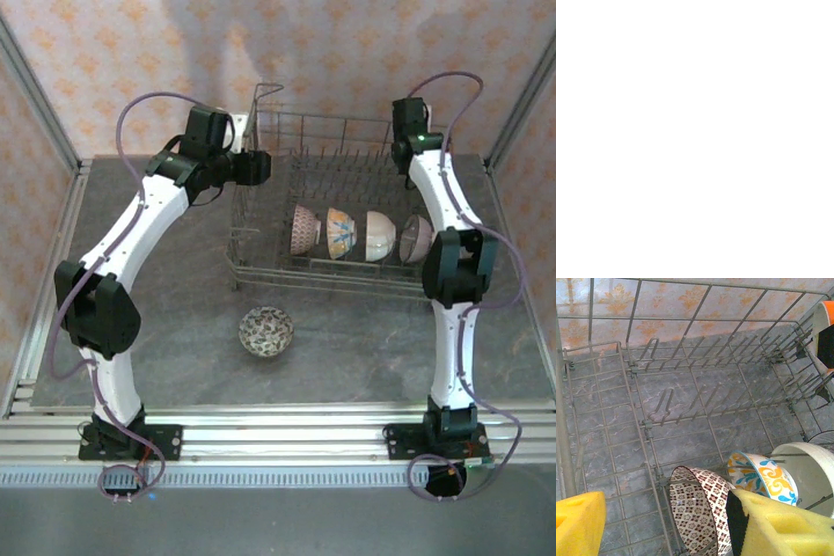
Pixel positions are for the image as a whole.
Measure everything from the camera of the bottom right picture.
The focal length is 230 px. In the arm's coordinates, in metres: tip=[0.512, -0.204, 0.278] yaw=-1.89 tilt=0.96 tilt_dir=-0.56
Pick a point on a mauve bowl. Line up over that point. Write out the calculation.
Mauve bowl: at (702, 515)
Where the gripper would land: (607, 523)
Error right in the image ~ 0.127 m
Error up in the image ~ 0.009 m
Image right, in the arm's axes = (cos(yaw), sin(yaw)) = (cos(-1.89), sin(-1.89)) = (-0.314, -0.949)
Image up, in the arm's axes = (-sin(yaw), cos(yaw)) = (0.949, -0.314)
Move = error right * image right + error up * image up = 0.127 * (-0.314, -0.949) + 0.009 * (0.949, -0.314) = (-0.031, -0.123) m
Goal = tip + move = (0.512, -0.204) + (-0.031, -0.123) = (0.481, -0.327) m
Distance to move = sqrt((-0.031)**2 + (-0.123)**2) = 0.127 m
Lined up already (within 0.02 m)? 0.127 >= 0.02, so no
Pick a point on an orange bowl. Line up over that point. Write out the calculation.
Orange bowl: at (830, 310)
Where the gripper would land: (607, 523)
Error right in the image ~ 0.275 m
Error up in the image ~ 0.281 m
Image right, in the arm's axes = (cos(yaw), sin(yaw)) = (cos(-1.89), sin(-1.89)) = (-0.314, -0.949)
Image up, in the arm's axes = (-sin(yaw), cos(yaw)) = (0.949, -0.314)
Move = error right * image right + error up * image up = 0.275 * (-0.314, -0.949) + 0.281 * (0.949, -0.314) = (0.180, -0.349) m
Goal = tip + move = (0.512, -0.204) + (0.180, -0.349) = (0.692, -0.553) m
Distance to move = sqrt(0.180**2 + (-0.349)**2) = 0.393 m
Lined up already (within 0.02 m)? 0.393 >= 0.02, so no
